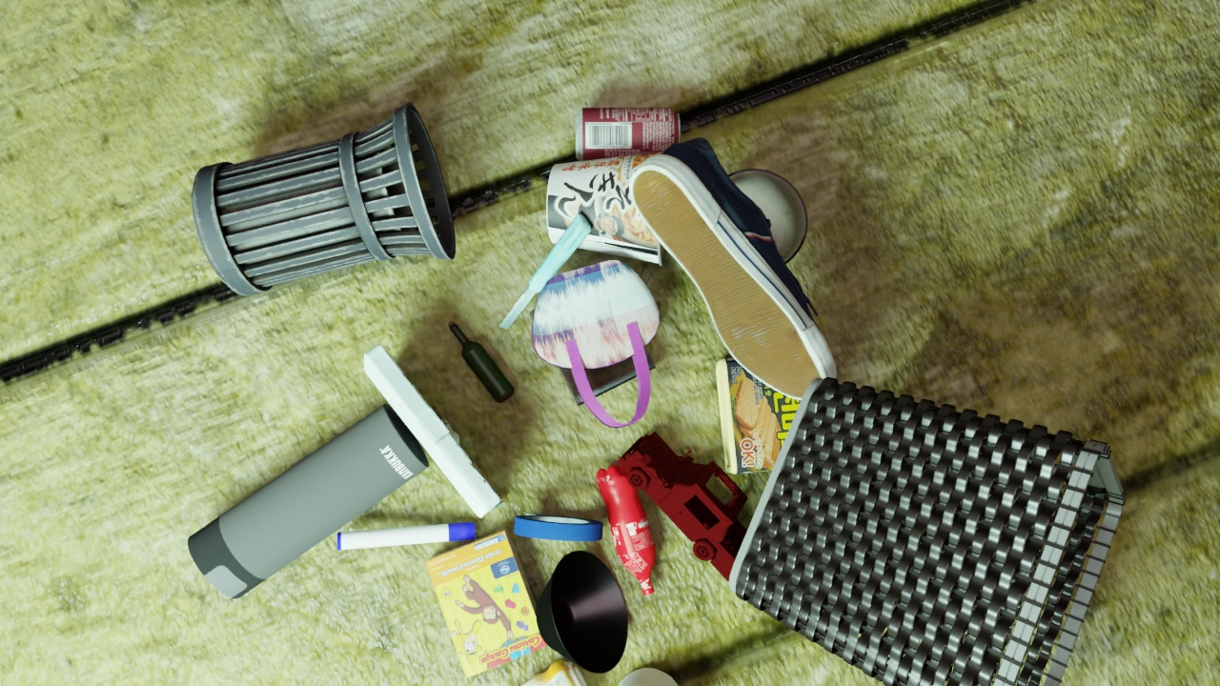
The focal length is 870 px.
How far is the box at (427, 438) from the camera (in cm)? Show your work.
Opposite edges: (368, 350), (492, 510)
Physical size across the line of sight ≈ 20.8 cm
Apparent size = √((492 − 368)² + (510 − 350)²) = 202 px
Distance from the camera = focal length × physical size ÷ apparent size = 870 × 20.8 ÷ 202 = 89.6 cm
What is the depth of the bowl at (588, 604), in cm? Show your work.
Opposite edges: (585, 551), (586, 670)
Physical size across the line of sight ≈ 12.4 cm
Apparent size = √((586 − 585)² + (670 − 551)²) = 119 px
Distance from the camera = focal length × physical size ÷ apparent size = 870 × 12.4 ÷ 119 = 90.7 cm
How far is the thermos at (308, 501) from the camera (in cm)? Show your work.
Opposite edges: (203, 574), (411, 433)
Physical size across the line of sight ≈ 26.4 cm
Apparent size = √((411 − 203)² + (574 − 433)²) = 251 px
Distance from the camera = focal length × physical size ÷ apparent size = 870 × 26.4 ÷ 251 = 91.5 cm
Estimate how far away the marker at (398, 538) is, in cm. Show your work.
Opposite edges: (337, 541), (476, 530)
Physical size across the line of sight ≈ 14.8 cm
Apparent size = √((476 − 337)² + (541 − 530)²) = 139 px
Distance from the camera = focal length × physical size ÷ apparent size = 870 × 14.8 ÷ 139 = 92.6 cm
